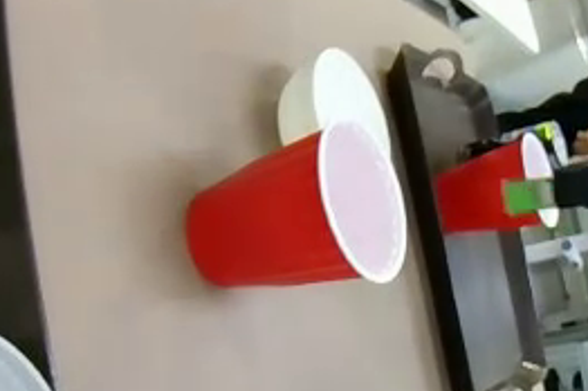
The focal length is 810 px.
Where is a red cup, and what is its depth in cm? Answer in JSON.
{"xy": [313, 214], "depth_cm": 41.9}
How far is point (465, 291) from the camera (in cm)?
86.7
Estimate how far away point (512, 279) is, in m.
1.012
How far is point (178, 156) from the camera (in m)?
0.499
